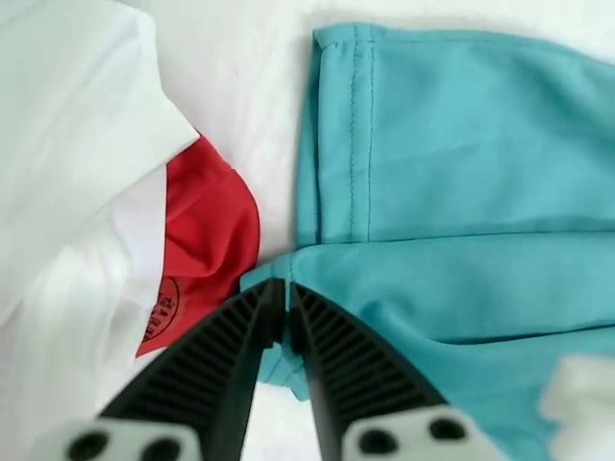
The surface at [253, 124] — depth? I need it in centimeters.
16.8 cm

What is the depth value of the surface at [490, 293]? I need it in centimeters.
17.2 cm

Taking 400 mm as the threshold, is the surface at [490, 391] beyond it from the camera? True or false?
False

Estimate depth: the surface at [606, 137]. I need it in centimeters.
17.2 cm

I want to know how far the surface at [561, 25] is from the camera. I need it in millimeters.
166 mm

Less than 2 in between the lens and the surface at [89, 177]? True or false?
False

